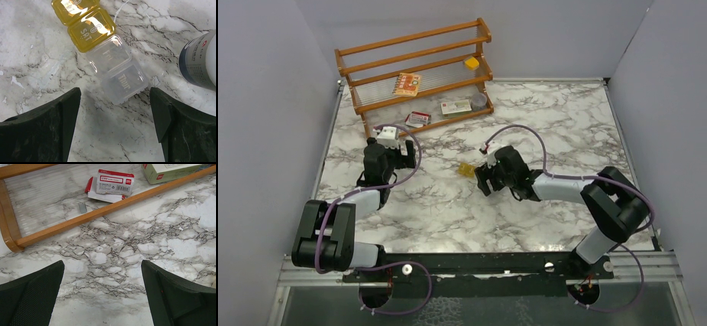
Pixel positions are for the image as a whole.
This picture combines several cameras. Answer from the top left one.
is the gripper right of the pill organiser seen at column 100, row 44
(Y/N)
Y
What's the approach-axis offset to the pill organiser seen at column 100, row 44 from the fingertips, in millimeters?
The pill organiser seen at column 100, row 44 is 26 mm ahead.
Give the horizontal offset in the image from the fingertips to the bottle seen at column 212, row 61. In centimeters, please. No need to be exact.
That's 6 cm right.
